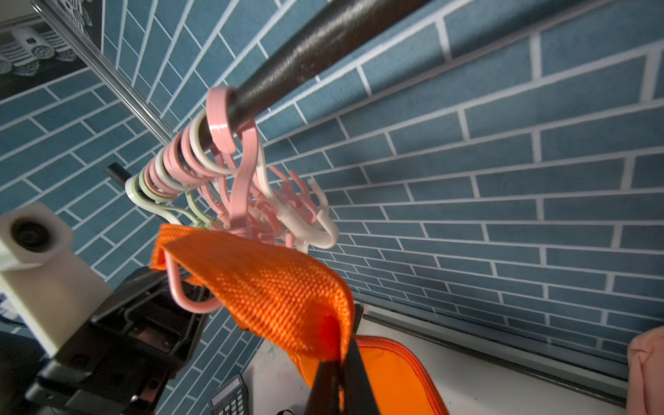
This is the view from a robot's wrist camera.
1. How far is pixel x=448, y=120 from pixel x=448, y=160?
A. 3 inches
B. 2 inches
B
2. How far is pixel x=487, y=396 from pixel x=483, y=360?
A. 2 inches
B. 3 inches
A
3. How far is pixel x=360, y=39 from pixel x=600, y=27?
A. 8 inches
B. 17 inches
A
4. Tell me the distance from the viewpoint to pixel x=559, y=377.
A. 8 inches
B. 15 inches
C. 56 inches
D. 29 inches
B
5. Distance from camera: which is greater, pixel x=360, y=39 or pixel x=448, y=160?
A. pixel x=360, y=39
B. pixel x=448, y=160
B
